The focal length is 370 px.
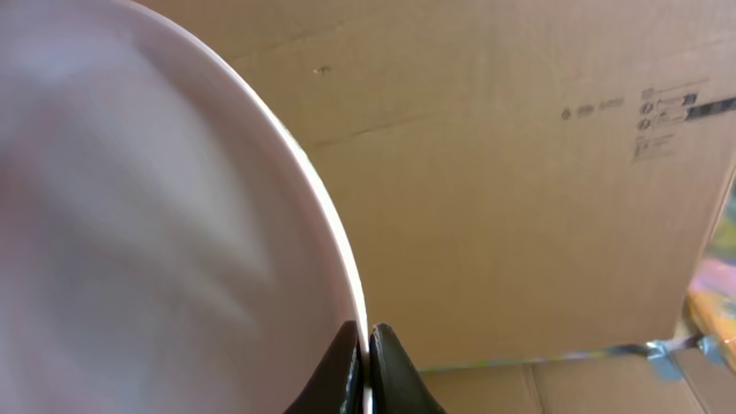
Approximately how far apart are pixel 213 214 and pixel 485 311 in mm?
695

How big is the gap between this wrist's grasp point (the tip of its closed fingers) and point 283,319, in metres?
0.03

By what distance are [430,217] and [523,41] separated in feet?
0.89

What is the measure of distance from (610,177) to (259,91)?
48.2cm

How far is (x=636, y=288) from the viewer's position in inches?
25.56

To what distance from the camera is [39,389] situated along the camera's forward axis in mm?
150

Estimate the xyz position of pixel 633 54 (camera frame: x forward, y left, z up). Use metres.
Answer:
(0.403, -0.293, 0.165)

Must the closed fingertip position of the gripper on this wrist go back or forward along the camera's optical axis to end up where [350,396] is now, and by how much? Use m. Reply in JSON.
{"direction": "back", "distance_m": 0.030}

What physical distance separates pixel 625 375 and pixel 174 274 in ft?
3.06

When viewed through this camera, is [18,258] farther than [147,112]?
Yes

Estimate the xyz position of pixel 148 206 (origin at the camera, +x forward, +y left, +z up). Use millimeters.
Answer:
(128, 74, 0)

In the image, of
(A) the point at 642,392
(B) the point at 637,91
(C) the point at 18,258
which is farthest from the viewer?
(A) the point at 642,392

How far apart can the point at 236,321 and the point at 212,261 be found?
0.02m

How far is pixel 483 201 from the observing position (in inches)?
21.66

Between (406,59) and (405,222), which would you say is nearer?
(406,59)

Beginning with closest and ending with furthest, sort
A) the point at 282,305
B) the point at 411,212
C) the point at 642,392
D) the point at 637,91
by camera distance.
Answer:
the point at 282,305
the point at 637,91
the point at 411,212
the point at 642,392

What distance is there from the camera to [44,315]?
15.2cm

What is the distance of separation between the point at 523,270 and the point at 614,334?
0.29 metres

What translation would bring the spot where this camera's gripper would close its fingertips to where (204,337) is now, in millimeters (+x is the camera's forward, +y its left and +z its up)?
(33, 55, -10)

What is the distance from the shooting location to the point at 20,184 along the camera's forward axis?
0.14 m

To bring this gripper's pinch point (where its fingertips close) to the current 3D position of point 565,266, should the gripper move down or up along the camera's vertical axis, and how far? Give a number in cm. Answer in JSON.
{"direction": "down", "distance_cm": 6.8}

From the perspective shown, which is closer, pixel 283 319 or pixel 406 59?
pixel 283 319

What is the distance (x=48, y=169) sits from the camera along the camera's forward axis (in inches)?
5.55

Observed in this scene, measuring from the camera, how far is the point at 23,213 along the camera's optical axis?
0.481 feet

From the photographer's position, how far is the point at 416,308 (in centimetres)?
73.2

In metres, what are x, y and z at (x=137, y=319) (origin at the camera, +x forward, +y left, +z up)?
(0.138, 0.085, -0.042)

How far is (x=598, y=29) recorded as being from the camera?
0.39 metres
